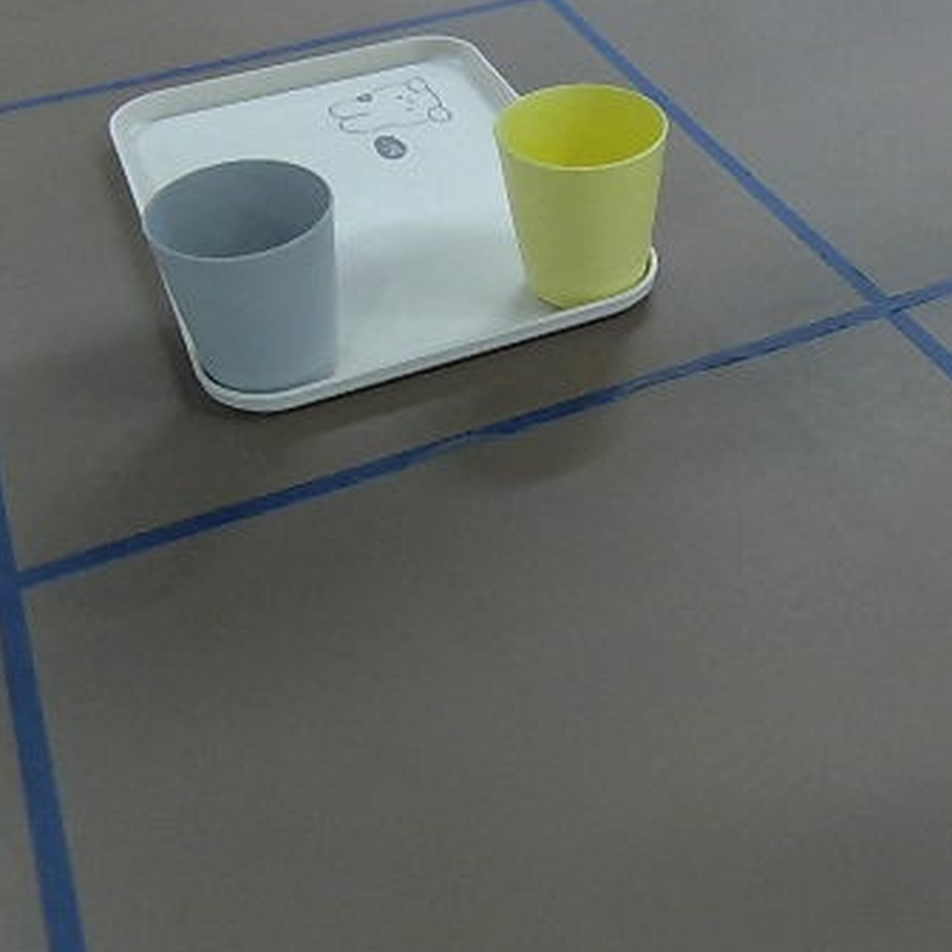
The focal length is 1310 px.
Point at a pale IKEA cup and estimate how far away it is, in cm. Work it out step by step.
Pixel: (579, 228)
Endpoints: (573, 86), (614, 294)
Apparent size = √((614 − 573)² + (294 − 86)²) = 212 px
Physical size ≈ 9.8 cm
Distance from the camera = focal length × physical size ÷ apparent size = 1310 × 9.8 ÷ 212 = 60.6 cm
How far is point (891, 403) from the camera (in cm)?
56.3
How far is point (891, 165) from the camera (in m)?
0.712
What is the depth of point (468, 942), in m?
0.384
